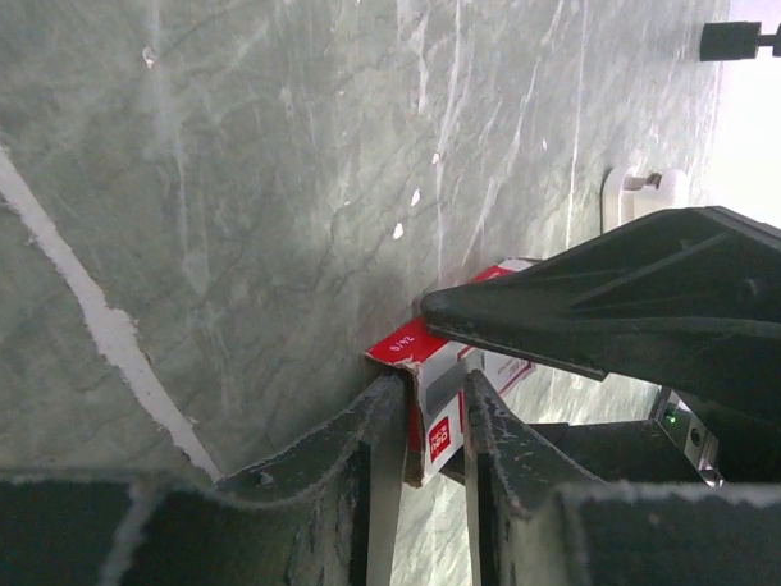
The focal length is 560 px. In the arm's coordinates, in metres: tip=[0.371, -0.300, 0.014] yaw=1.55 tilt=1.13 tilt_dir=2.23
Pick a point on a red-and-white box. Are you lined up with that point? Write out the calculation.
Red-and-white box: pixel (435, 358)
Spot straight below the gripper: (433, 375)
Gap right in the picture ≈ -0.003 m
Gap up in the picture ≈ 0.006 m
Picture right, in the arm's axes = (cos(yaw), sin(yaw)) = (cos(1.55), sin(1.55)) = (0.021, 1.000)
Picture up, in the arm's axes = (-sin(yaw), cos(yaw)) = (-1.000, 0.021)
Move = gap right · picture right + gap up · picture up = -0.003 · (0.021, 1.000) + 0.006 · (-1.000, 0.021) = (-0.006, -0.003) m
Goal = tip + move = (0.371, -0.300) + (-0.006, -0.003) = (0.365, -0.303) m
Distance to move = √((-0.006)² + (-0.003)²) = 0.007 m
Lined up (within 0.02 m)? 0.007 < 0.02, so yes
